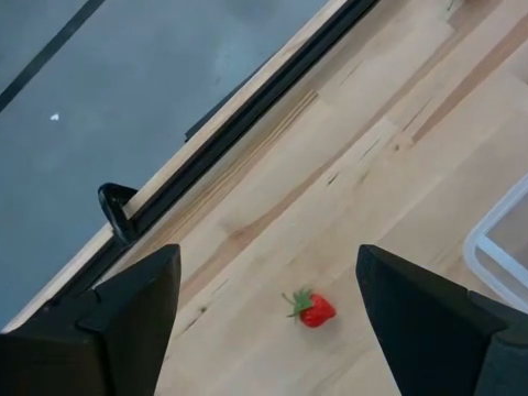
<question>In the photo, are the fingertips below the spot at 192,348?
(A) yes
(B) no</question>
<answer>B</answer>
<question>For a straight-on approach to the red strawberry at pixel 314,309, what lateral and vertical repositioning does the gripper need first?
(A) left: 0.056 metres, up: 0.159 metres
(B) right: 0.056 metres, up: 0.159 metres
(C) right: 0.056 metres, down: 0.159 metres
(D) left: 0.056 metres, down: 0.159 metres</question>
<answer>C</answer>
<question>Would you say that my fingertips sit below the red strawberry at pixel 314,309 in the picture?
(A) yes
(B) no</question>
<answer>B</answer>
